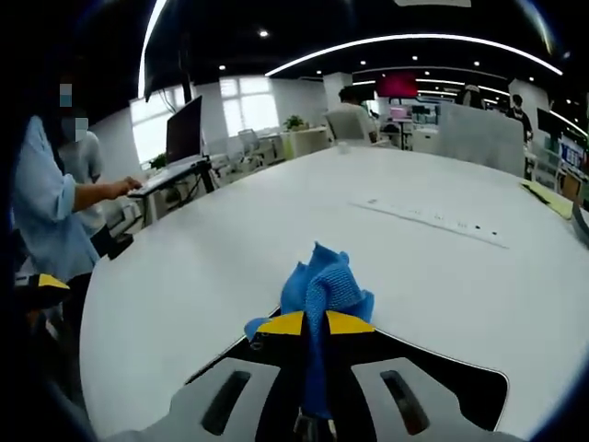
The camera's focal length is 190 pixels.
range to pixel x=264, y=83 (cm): 432.6
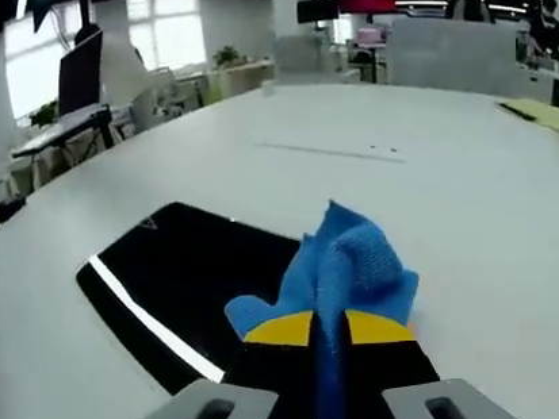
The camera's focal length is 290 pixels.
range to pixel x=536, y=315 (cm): 12.6
